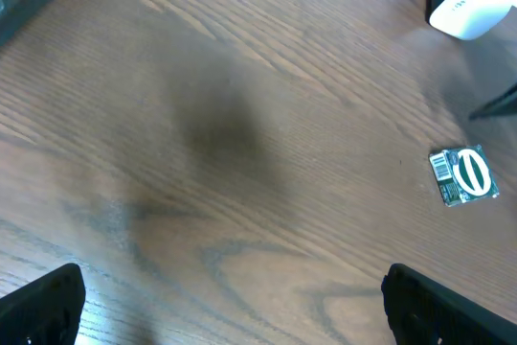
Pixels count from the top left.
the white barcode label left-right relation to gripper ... right
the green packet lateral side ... right
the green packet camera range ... 37 centimetres
